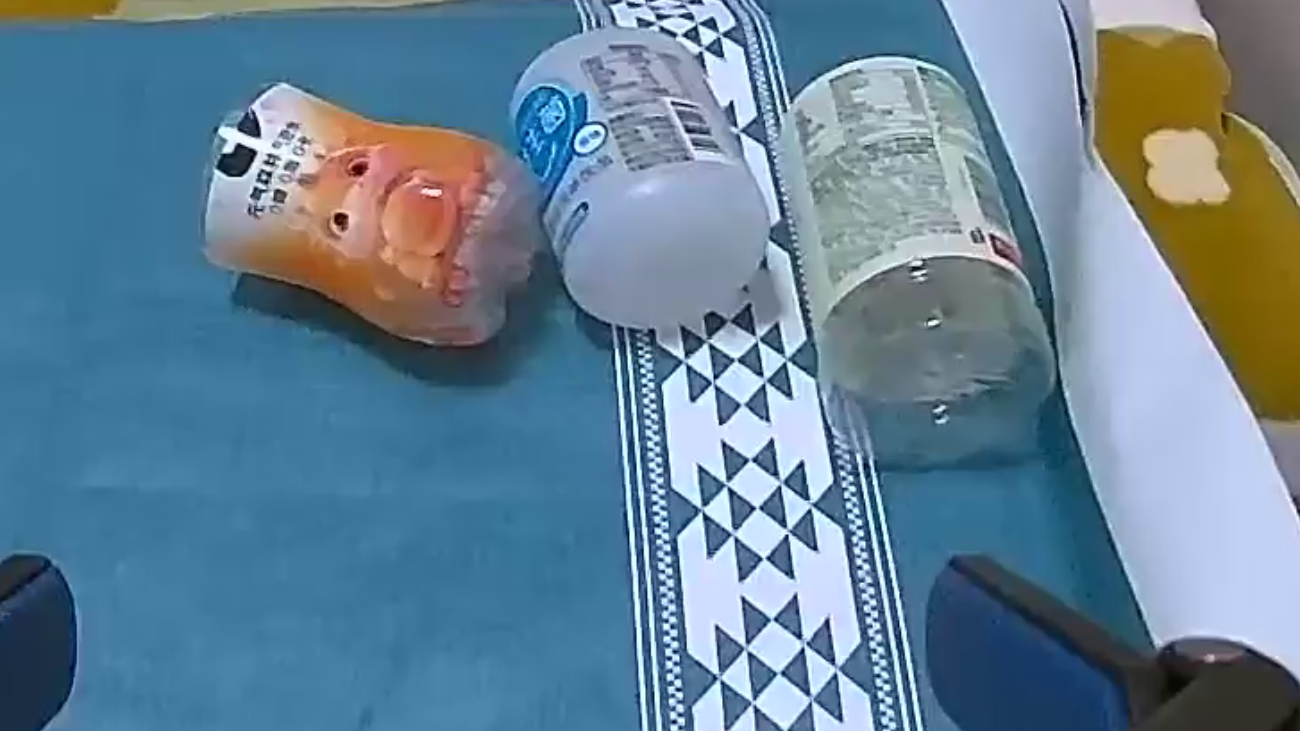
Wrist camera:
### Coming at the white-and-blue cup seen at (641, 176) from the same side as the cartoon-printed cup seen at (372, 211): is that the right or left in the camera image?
Left

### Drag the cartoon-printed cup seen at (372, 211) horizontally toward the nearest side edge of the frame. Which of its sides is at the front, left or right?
Left

